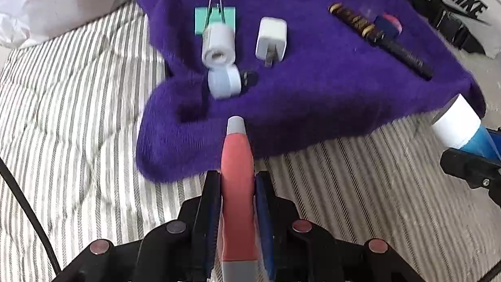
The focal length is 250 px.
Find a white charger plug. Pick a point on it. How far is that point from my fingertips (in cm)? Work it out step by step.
Where the fingertips would meet: at (236, 179), depth ≈ 13.1 cm
White charger plug: at (272, 39), depth ≈ 21.0 cm
Ahead = object depth − fingertip depth = 21.0 − 13.1 = 7.9 cm
Right of the fingertips ≈ 3.1 cm
Down from the fingertips ≈ -10.0 cm
Straight-line distance = √(ahead² + right² + down²) = √(7.9² + 3.1² + (-10.0)²) = 13.1 cm
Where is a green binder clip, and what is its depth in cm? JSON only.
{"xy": [215, 14], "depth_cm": 23.9}
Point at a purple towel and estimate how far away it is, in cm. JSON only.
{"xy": [323, 84], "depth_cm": 21.7}
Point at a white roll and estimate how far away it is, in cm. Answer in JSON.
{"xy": [219, 45], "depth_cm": 20.1}
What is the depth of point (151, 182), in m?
0.166
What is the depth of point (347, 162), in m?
0.181
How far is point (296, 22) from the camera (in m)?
0.267
